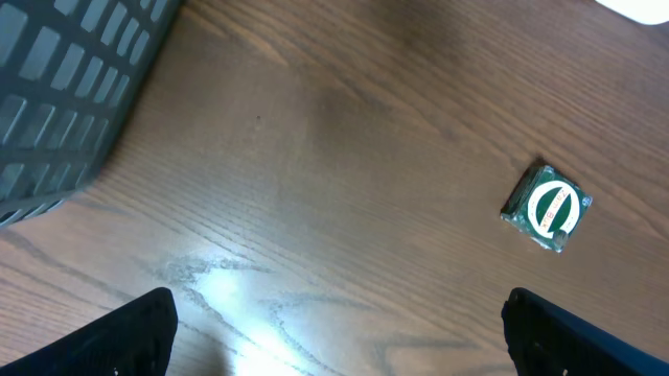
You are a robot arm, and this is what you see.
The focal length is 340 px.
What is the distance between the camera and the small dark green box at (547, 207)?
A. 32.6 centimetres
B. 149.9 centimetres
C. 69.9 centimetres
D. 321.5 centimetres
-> A. 32.6 centimetres
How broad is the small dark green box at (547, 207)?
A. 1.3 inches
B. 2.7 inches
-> B. 2.7 inches
